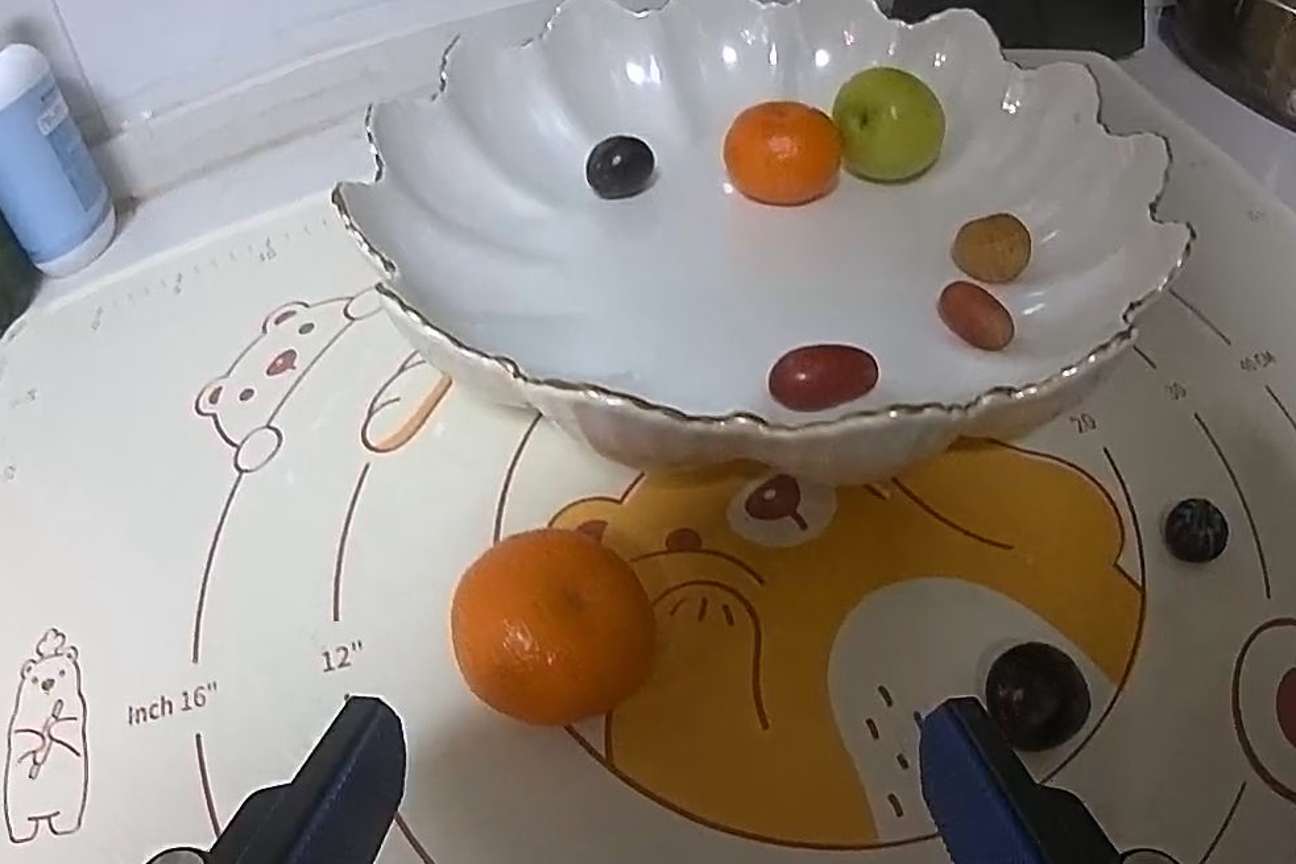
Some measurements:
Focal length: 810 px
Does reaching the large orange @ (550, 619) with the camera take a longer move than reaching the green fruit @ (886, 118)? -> No
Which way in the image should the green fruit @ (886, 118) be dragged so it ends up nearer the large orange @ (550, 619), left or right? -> Left
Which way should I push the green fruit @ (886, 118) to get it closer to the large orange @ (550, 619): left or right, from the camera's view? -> Left
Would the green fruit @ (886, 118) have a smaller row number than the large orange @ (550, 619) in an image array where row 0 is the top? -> Yes
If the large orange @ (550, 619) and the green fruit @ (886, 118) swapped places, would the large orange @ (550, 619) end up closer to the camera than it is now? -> No
